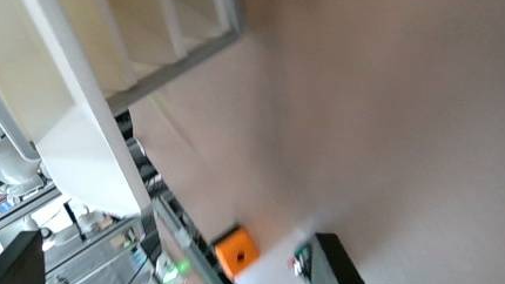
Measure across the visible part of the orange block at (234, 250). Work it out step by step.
True size ≈ 8.5 cm
Opposite edges: (224, 236), (246, 266)
Size in the image = √((246 - 224)² + (266 - 236)²) = 37 px
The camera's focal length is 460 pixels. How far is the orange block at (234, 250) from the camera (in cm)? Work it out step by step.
Distance = focal length × true size / size in the image = 460 × 8.5 / 37 = 105.7 cm
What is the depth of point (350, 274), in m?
0.121
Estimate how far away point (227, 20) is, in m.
0.548
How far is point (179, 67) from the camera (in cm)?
53.4
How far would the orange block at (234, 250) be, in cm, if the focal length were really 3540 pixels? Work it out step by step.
Distance = focal length × true size / size in the image = 3540 × 8.5 / 37 = 813.2 cm
